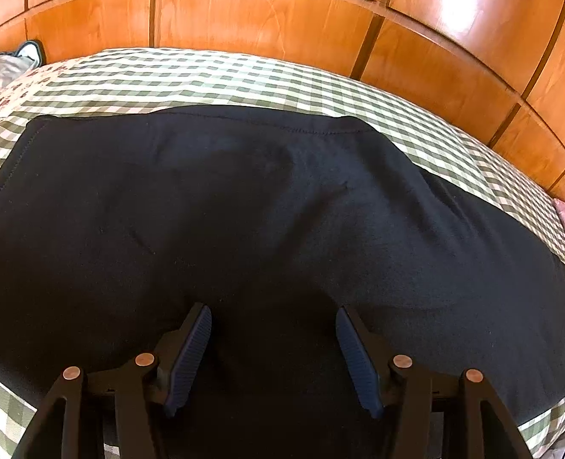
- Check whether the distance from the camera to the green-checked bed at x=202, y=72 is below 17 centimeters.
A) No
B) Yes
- A) No
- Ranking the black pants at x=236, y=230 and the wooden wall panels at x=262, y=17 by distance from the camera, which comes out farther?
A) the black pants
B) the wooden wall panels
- B) the wooden wall panels
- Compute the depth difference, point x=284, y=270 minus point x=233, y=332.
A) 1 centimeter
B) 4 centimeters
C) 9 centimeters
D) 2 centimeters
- D) 2 centimeters
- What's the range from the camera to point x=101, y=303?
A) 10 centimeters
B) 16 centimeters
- A) 10 centimeters
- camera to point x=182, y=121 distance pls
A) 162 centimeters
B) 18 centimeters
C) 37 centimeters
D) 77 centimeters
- B) 18 centimeters
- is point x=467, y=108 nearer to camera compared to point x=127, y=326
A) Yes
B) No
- B) No
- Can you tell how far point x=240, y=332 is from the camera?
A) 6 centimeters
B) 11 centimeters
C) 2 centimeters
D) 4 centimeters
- B) 11 centimeters
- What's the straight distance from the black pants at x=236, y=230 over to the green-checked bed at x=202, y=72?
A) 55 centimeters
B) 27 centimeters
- B) 27 centimeters
